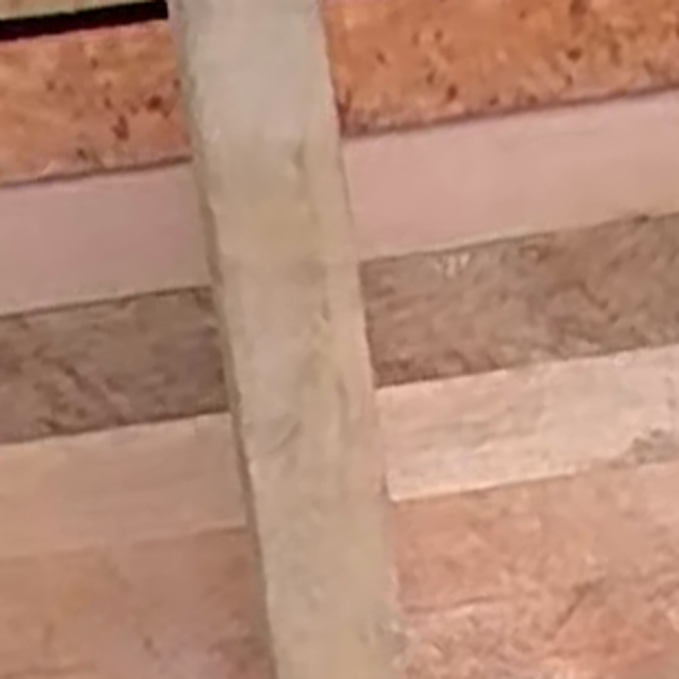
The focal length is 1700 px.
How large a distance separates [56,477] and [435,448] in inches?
6.49

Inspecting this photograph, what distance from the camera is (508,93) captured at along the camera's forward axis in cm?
71.1

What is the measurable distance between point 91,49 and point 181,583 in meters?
0.234

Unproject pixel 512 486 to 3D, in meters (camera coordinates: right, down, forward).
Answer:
(0.075, 0.064, 0.743)

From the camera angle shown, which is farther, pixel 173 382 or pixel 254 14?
pixel 173 382

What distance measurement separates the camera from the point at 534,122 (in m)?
0.711

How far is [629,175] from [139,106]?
0.684ft

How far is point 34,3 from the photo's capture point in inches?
27.57

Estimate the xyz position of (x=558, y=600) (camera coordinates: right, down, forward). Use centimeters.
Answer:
(9.8, 11.6, 76.0)

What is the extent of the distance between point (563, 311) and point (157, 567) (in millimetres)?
209

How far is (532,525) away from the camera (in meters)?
0.752

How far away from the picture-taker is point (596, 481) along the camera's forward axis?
0.753 metres

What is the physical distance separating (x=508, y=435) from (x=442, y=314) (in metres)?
0.061

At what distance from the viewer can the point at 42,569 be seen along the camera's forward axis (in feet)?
2.461

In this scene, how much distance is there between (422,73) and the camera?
27.90 inches

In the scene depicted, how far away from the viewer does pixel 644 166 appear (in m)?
0.718

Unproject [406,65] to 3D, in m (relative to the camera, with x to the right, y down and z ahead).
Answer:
(0.028, -0.115, 0.707)

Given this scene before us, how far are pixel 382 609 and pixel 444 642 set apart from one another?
0.140m

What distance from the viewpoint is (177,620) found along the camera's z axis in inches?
29.62

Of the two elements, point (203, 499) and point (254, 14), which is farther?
point (203, 499)
